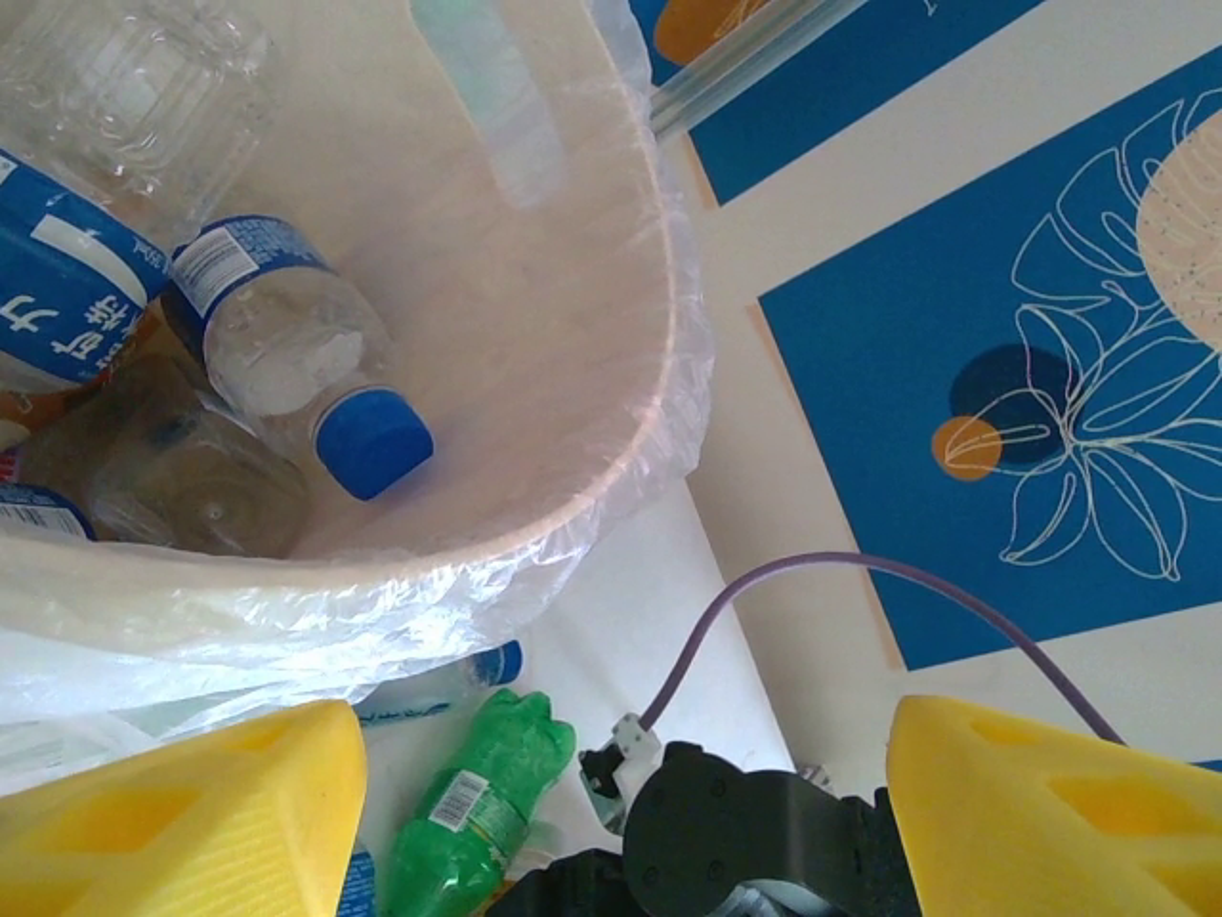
1. Which half of a non-mirrored copy of this photo contains the blue cap at (371, 440), left or right?
left
2. Which is less likely to get stuck when fed through a small hole, the blue cap at (371, 440) or the labelled bottle at (291, 342)?
the blue cap
3. The left gripper takes the blue cap at (371, 440) and the right gripper takes the labelled bottle at (291, 342), both held across their width. Which gripper is opened further, left arm or right arm?
right arm
